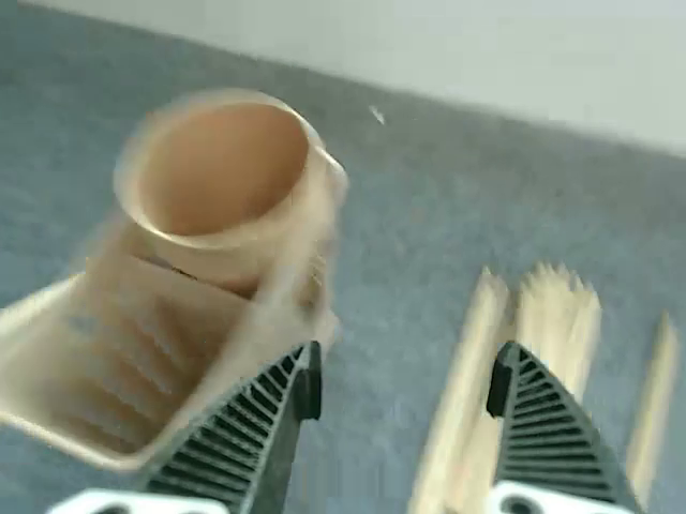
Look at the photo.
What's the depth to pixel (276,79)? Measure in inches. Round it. approx. 19 in
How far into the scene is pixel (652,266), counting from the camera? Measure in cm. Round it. approx. 37 cm
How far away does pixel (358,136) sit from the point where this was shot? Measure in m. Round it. approx. 0.44 m
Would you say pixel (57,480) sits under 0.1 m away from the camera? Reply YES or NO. NO
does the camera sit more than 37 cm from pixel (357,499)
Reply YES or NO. NO
